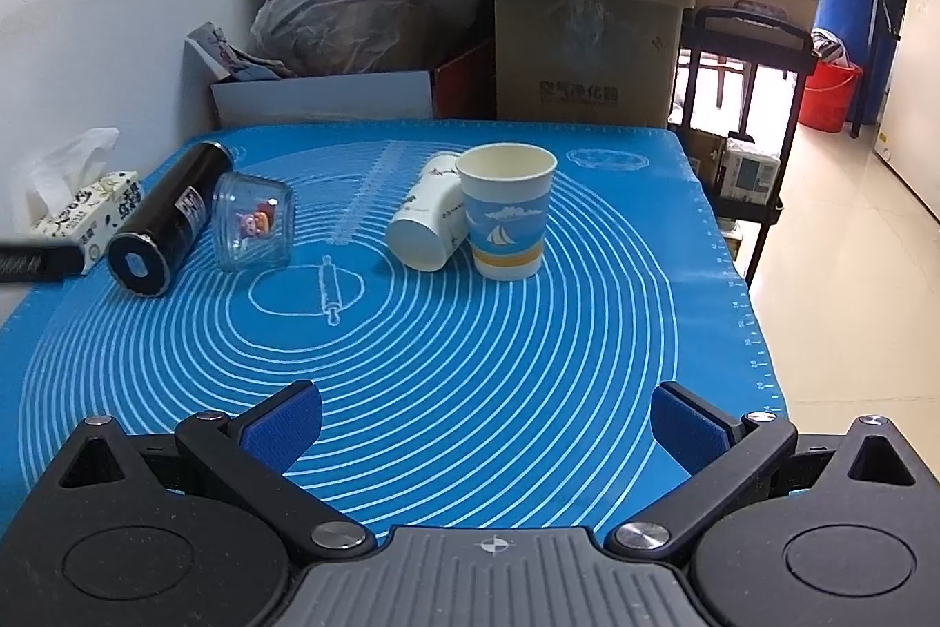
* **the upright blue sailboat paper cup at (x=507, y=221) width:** 59 mm
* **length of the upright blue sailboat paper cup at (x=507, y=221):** 104 mm
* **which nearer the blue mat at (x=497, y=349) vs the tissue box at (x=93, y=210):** the blue mat
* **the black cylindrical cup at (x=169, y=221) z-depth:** 379 mm
